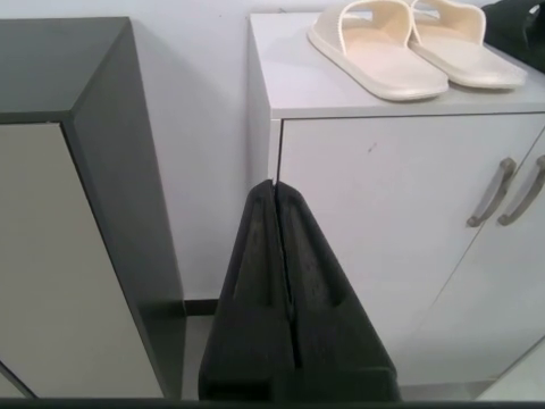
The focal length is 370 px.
The estimated depth of pixel column 311, row 127 from the camera is 297 millimetres.
Relative to the camera, pixel column 231, row 113 sits at a depth of 586 millimetres.
The distance between the lens and pixel column 395, row 278 is 473 millimetres.
The estimated depth of pixel column 165, row 308 from the camera is 686 millimetres.
From the lens, pixel column 28, row 224 is about 352 millimetres away.
Taking depth into account, pixel column 395, row 278 and pixel column 268, row 18 are 355 millimetres apart.
Pixel column 268, row 18 appears at a camera distance of 451 millimetres.
A string stretched from pixel column 231, row 113 to pixel column 492, row 343 would measure 571 millimetres.
